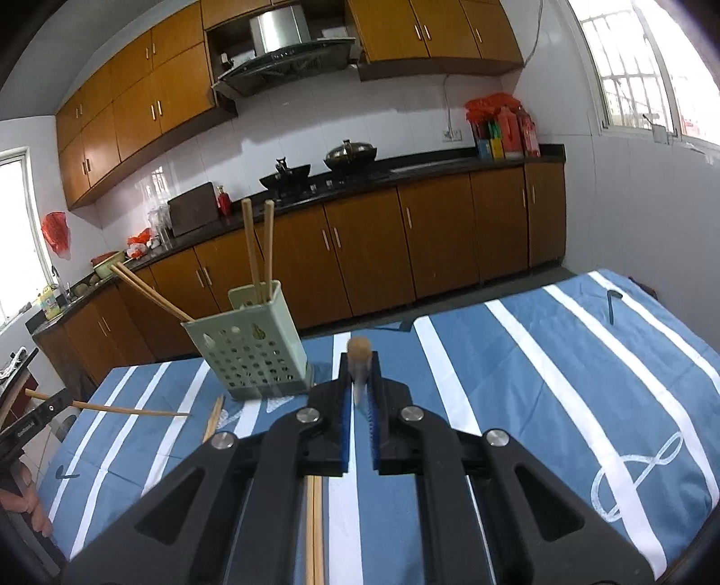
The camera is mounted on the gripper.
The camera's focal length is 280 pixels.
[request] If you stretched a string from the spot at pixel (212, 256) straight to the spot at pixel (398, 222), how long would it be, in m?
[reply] 1.030 m
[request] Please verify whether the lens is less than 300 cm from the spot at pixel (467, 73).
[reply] Yes
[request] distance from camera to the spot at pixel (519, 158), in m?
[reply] 1.292 m
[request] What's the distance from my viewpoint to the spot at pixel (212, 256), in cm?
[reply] 137.5 cm
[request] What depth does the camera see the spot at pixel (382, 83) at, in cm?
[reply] 153.0 cm
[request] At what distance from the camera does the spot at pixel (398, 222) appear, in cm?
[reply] 140.2 cm
